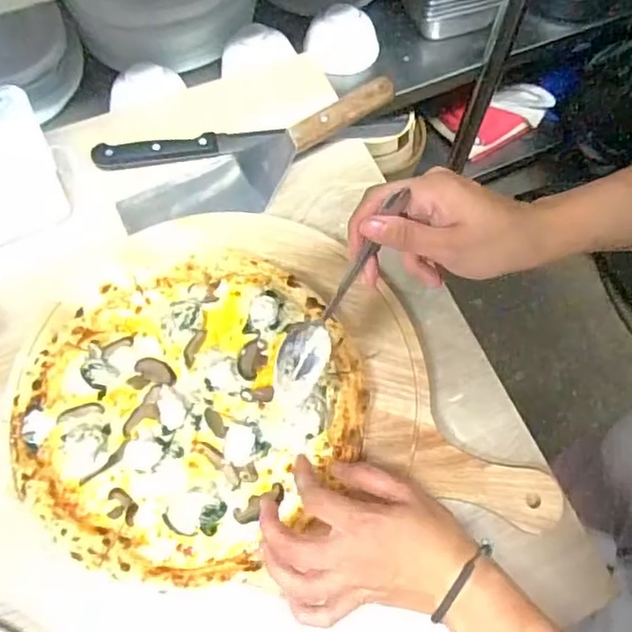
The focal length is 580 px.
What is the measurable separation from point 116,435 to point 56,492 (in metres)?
0.06

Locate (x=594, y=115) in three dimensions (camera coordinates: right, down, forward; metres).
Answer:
(0.576, -0.414, 1.163)

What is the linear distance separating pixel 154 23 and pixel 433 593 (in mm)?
762

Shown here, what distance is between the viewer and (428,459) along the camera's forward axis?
1.523ft

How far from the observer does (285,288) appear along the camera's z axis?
50.5 centimetres

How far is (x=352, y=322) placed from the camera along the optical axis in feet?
1.67

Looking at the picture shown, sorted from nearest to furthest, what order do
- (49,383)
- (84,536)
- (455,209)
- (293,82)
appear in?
1. (455,209)
2. (84,536)
3. (49,383)
4. (293,82)

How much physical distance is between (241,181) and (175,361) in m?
0.20

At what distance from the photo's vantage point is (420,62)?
89.7 cm

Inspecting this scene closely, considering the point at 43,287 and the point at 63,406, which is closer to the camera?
the point at 63,406

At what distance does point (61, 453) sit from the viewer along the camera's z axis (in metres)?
0.46

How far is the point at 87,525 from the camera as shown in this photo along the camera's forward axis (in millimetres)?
441

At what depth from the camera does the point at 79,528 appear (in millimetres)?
440

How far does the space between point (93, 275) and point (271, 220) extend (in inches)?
6.63

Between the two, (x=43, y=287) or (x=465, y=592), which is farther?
(x=43, y=287)

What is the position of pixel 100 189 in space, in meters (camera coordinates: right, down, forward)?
(-0.214, -0.126, 0.580)

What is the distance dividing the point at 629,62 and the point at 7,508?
47.99 inches

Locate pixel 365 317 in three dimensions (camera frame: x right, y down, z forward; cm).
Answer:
(4.4, 0.1, 51.2)

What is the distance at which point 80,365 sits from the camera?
19.13 inches

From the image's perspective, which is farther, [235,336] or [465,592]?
[235,336]

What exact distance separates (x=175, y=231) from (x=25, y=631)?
1.094 ft

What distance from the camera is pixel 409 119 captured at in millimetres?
993

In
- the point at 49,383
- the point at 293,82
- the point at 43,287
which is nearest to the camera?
the point at 49,383
